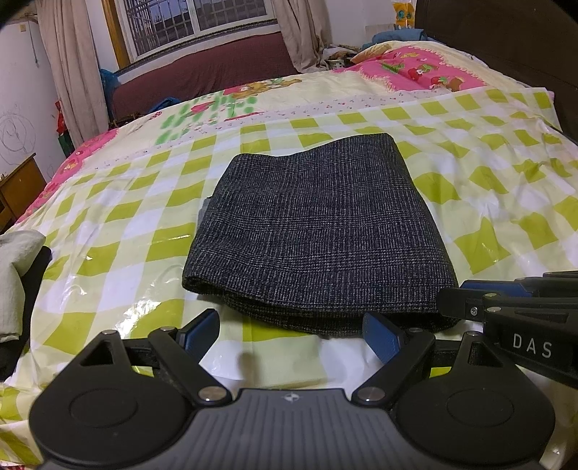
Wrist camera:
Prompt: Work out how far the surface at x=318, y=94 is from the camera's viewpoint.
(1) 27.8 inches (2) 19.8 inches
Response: 1

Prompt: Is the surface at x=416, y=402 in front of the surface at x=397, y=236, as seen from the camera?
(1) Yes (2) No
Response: 1

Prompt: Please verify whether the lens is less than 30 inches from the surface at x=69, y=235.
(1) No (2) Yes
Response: 2

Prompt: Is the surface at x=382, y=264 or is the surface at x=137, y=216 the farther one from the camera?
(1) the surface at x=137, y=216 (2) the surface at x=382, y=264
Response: 1

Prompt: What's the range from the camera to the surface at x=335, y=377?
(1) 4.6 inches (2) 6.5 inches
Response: 2

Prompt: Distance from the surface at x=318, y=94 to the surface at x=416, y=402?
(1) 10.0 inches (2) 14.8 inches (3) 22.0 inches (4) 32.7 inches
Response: 4

